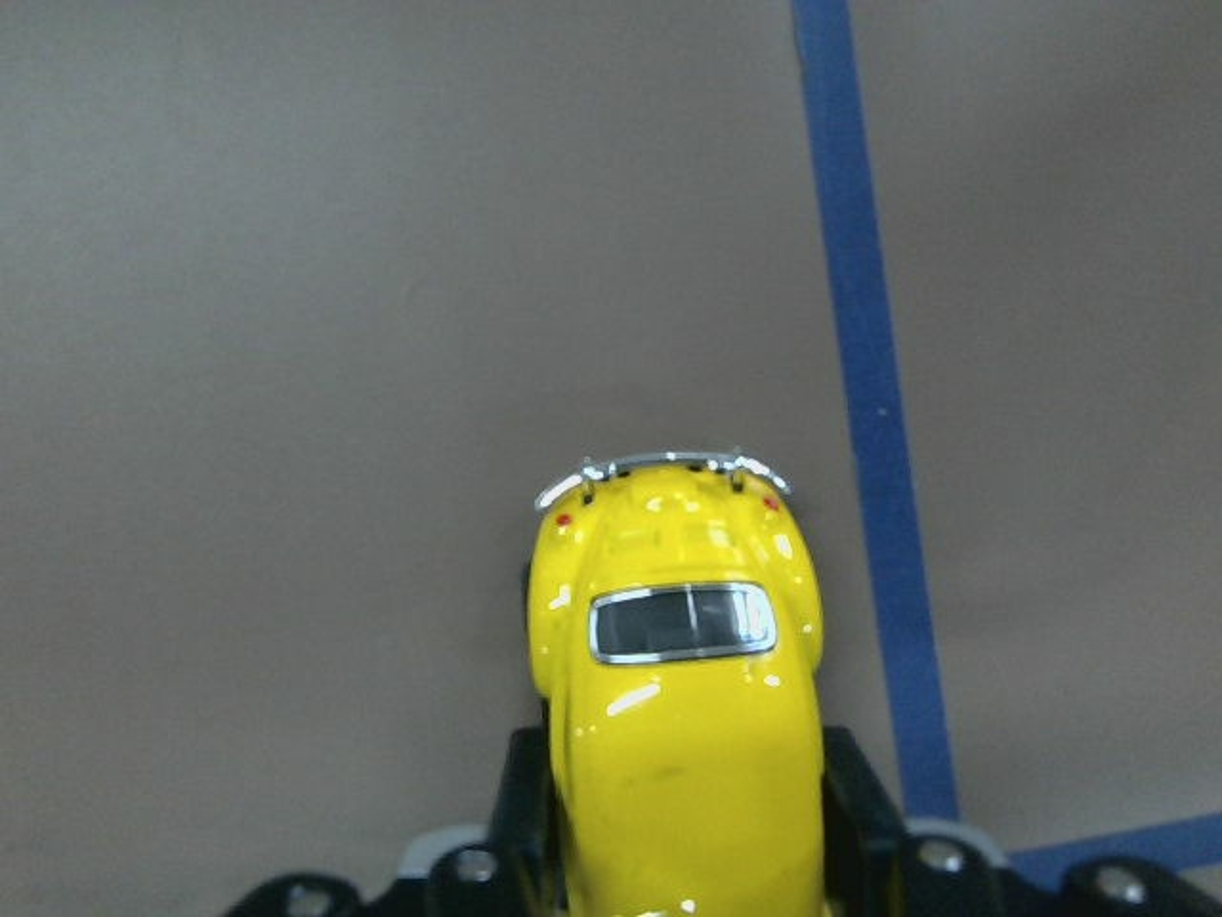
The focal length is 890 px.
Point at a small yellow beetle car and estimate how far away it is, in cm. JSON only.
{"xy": [676, 616], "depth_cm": 12.8}
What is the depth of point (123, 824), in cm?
15.4
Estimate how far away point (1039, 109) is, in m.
0.158
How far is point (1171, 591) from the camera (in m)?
0.164
